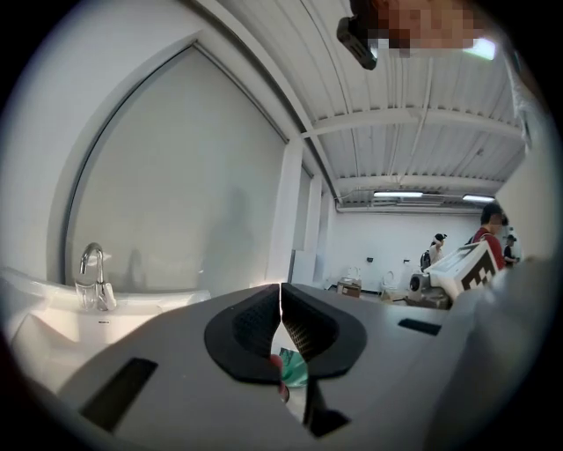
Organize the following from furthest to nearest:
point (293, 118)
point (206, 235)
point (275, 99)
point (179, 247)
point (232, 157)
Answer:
1. point (293, 118)
2. point (275, 99)
3. point (232, 157)
4. point (206, 235)
5. point (179, 247)

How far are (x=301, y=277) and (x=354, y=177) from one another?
2365mm

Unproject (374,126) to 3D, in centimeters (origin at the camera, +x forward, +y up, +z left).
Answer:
(133.8, 130.2, -128.6)

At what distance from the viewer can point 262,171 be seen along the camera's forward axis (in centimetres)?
122.9

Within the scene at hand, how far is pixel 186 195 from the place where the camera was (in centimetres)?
65.7

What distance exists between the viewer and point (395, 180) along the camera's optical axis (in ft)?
7.107

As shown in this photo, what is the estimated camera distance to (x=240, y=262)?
101.8 centimetres

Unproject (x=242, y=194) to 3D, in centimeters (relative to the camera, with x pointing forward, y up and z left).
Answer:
(102.5, 22.4, 29.5)

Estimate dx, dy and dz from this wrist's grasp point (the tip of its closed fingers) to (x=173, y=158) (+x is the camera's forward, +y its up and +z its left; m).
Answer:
(0.465, 0.401, 0.587)

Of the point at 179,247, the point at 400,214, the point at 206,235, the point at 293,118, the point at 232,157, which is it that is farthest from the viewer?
the point at 400,214

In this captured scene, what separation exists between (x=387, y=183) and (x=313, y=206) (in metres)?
1.826

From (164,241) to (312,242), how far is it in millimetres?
1925

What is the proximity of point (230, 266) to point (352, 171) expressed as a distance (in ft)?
9.091

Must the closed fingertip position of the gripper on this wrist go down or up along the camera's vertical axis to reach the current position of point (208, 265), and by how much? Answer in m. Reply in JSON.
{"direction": "down", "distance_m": 0.226}

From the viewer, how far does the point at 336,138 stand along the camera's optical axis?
1740 mm

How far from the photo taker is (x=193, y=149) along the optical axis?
661 millimetres

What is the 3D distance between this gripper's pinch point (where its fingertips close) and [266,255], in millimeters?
1222

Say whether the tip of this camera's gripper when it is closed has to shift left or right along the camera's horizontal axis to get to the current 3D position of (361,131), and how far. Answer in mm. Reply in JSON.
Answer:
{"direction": "right", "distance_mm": 1151}

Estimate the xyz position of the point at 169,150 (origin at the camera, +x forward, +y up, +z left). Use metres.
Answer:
(0.544, 0.392, 0.596)

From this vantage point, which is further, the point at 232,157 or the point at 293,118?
the point at 293,118

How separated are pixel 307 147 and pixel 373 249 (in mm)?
3298

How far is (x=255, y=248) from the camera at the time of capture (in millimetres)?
1162

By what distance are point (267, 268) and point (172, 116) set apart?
4.664 ft

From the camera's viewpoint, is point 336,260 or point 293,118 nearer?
point 293,118

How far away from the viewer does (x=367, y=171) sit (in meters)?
2.322

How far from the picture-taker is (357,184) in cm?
263.0

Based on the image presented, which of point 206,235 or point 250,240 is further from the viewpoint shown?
point 250,240
